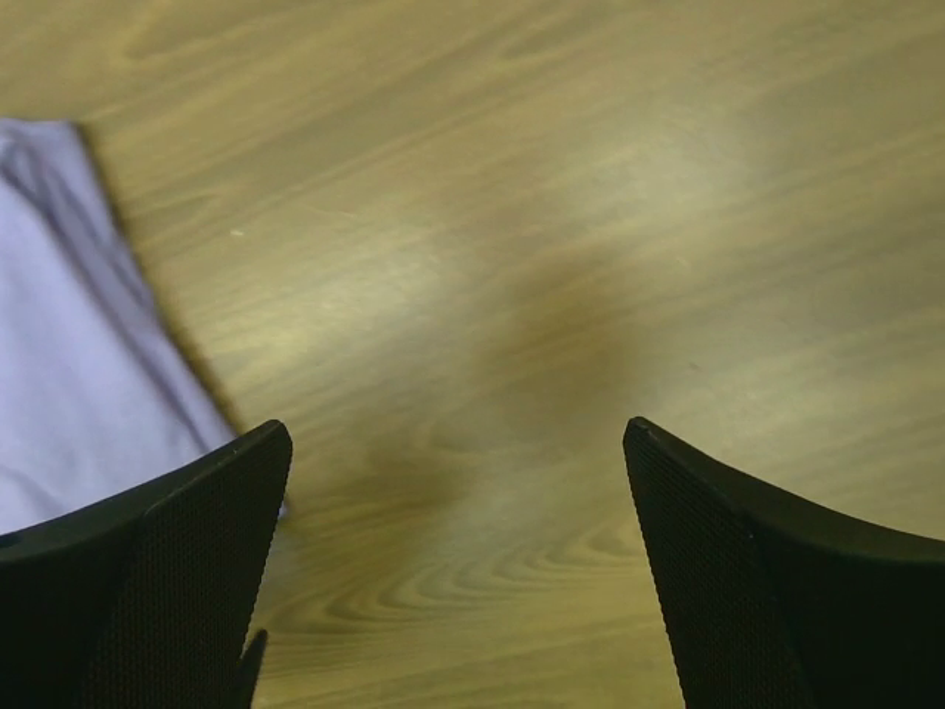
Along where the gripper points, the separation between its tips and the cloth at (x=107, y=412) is 2.9 inches.
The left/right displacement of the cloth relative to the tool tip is 6.5 inches to the left.
